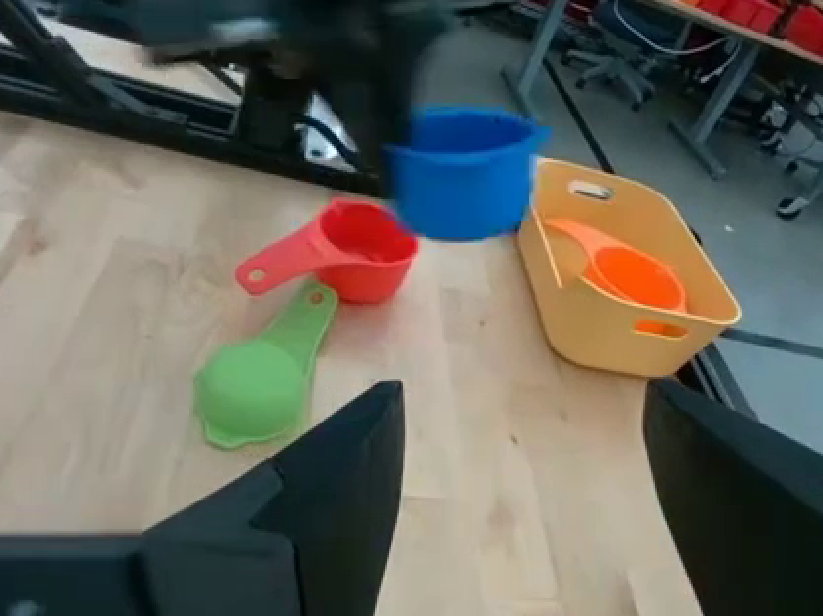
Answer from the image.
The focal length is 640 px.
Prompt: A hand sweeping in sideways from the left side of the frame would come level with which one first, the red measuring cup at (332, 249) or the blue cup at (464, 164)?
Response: the red measuring cup

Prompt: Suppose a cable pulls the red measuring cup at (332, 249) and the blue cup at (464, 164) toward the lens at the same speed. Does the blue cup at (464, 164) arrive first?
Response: yes

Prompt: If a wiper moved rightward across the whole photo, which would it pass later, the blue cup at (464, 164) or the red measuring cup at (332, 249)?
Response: the blue cup

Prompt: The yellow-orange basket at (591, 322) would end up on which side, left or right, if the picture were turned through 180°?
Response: left

